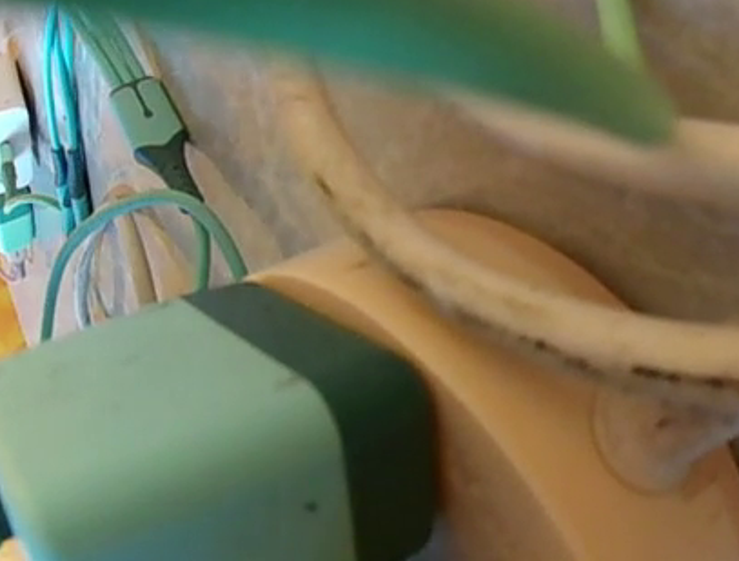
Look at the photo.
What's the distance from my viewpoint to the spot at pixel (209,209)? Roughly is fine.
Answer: The depth is 18 centimetres.
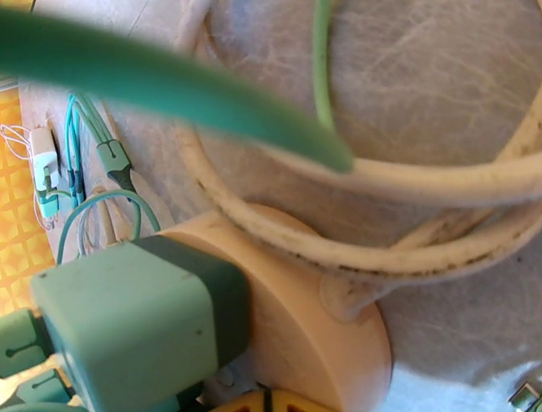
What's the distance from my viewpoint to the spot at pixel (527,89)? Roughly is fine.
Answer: The depth is 5 centimetres.
